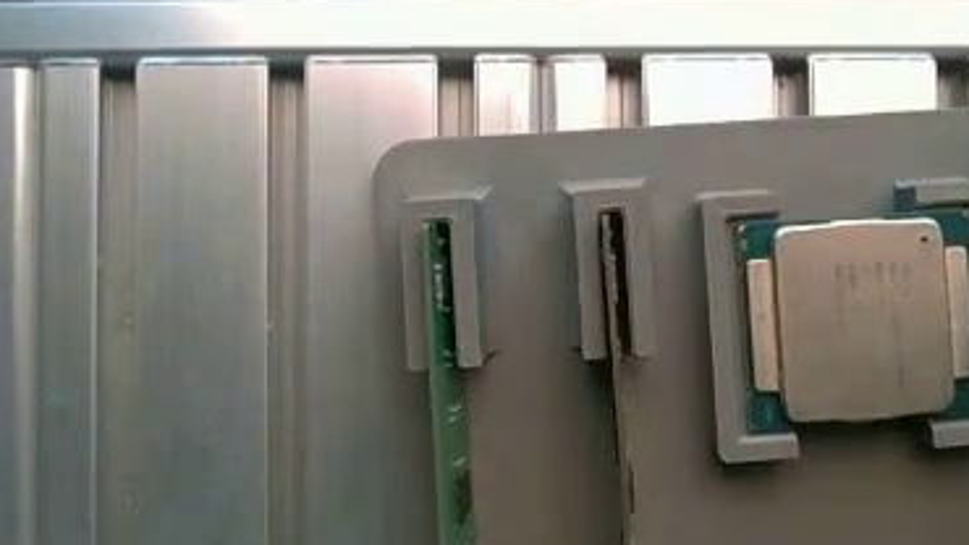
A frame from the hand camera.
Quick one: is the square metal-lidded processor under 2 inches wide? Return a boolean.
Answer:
true
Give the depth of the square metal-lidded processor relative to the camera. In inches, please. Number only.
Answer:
8.8
